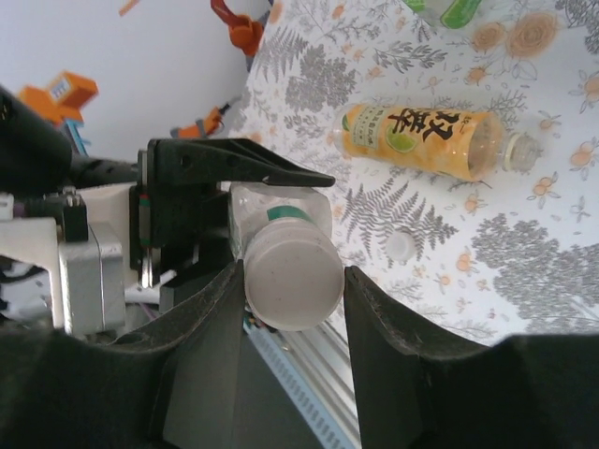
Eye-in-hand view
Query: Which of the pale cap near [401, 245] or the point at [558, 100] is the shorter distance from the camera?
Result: The point at [558, 100].
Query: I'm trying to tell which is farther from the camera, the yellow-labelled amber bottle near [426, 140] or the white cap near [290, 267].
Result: The yellow-labelled amber bottle.
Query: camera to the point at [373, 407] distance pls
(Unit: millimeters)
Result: 78 mm.
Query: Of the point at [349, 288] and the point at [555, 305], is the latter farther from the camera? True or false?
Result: True.
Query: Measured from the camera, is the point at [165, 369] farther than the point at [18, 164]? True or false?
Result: False.
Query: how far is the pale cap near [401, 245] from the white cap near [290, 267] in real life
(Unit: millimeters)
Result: 307 mm.
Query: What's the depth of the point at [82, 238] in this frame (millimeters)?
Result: 152 mm.
